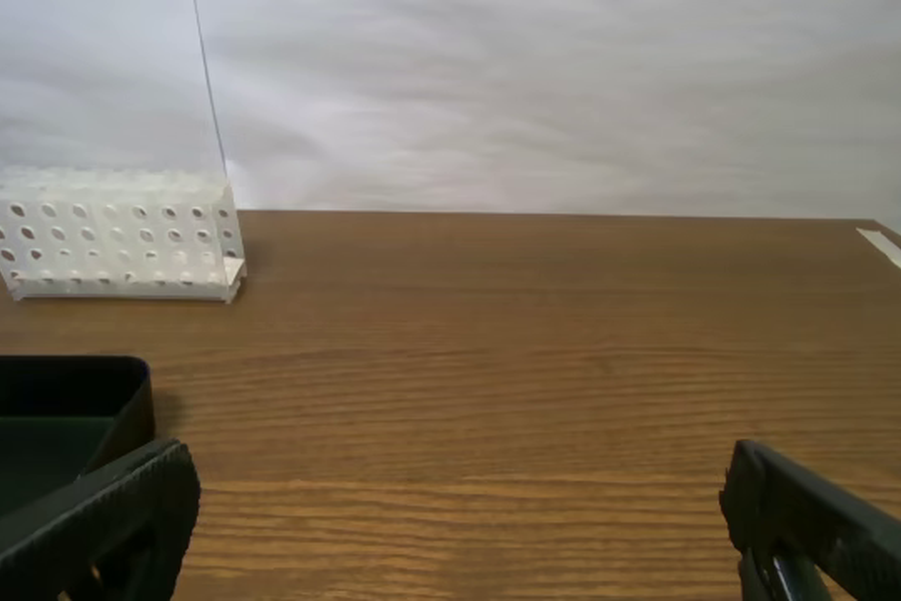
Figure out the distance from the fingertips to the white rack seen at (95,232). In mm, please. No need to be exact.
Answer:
440
